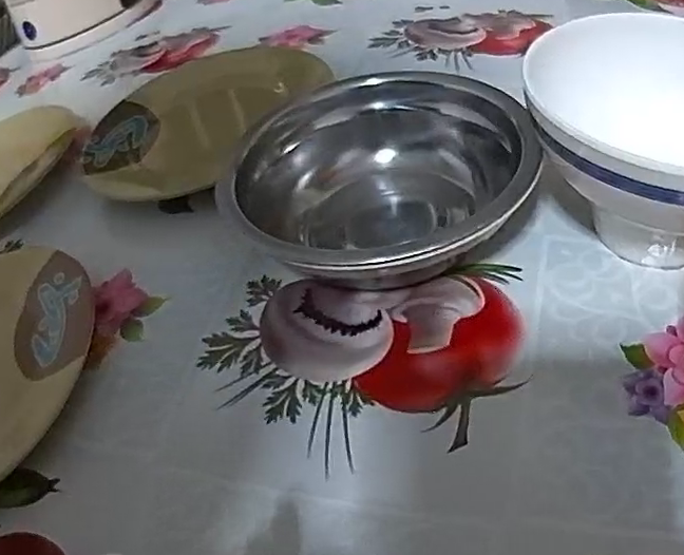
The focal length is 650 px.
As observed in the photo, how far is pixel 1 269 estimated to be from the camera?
1.027ft

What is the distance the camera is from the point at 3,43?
2.133 ft

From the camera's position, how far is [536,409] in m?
0.20

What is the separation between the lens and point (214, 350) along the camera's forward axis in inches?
9.98

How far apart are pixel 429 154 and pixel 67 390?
184 mm

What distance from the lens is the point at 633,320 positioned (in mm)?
221

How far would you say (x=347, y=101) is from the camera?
298mm

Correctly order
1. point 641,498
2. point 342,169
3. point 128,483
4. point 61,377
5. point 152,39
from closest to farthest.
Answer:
point 641,498, point 128,483, point 61,377, point 342,169, point 152,39

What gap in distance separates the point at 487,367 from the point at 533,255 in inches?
2.31

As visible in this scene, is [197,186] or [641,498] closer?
[641,498]

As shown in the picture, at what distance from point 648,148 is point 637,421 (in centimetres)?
11.5

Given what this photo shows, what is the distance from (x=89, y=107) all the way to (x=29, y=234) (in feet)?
0.47

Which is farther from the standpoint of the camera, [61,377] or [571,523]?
[61,377]

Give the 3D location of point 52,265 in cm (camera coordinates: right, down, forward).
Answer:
(-14.4, -1.0, 30.1)

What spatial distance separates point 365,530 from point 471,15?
36.6 centimetres

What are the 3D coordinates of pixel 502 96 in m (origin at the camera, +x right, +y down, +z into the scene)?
(0.067, -0.080, 0.267)

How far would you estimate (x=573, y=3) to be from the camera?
424 millimetres

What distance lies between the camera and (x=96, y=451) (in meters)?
0.23

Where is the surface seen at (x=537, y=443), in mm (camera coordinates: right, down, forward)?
(62, 52, 196)

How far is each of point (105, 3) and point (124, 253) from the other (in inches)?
14.15

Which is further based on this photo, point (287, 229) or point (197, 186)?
point (197, 186)

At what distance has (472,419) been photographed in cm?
20.7

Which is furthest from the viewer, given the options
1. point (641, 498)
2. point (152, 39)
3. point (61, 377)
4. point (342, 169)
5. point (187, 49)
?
point (152, 39)
